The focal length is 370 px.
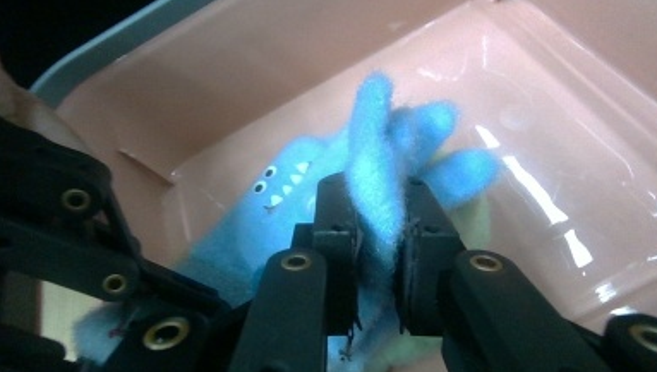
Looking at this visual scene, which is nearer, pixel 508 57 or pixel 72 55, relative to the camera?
pixel 72 55

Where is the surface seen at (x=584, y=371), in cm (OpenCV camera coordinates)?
(3.2, 2.3, 4.6)

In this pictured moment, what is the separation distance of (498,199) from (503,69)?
0.076 metres

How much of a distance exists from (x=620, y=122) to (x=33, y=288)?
0.250 meters

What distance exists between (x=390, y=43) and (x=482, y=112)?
2.85 inches

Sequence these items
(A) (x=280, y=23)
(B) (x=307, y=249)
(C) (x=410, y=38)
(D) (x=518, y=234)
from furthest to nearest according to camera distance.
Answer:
(C) (x=410, y=38) → (A) (x=280, y=23) → (D) (x=518, y=234) → (B) (x=307, y=249)

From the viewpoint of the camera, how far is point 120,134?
200mm

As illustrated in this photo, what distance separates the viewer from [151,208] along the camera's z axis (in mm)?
215

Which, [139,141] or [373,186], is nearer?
[373,186]

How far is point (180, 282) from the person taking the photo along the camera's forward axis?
9.1cm

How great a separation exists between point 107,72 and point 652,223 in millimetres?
250

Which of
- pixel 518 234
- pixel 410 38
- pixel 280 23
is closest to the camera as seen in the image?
pixel 518 234

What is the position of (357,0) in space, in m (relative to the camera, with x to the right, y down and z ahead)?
(0.015, -0.098, 0.197)

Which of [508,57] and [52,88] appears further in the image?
[508,57]

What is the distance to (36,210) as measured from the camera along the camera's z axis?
80mm

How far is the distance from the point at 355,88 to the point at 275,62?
4.9cm

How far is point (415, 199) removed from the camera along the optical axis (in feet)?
0.302

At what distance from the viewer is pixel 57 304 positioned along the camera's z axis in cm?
13.3

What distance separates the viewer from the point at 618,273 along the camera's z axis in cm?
14.6

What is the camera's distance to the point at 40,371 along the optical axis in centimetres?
9.6

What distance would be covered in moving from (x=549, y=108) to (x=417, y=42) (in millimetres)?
84

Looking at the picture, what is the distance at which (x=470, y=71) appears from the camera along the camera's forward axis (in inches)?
8.06

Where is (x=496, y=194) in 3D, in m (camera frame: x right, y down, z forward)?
(0.079, 0.004, 0.173)
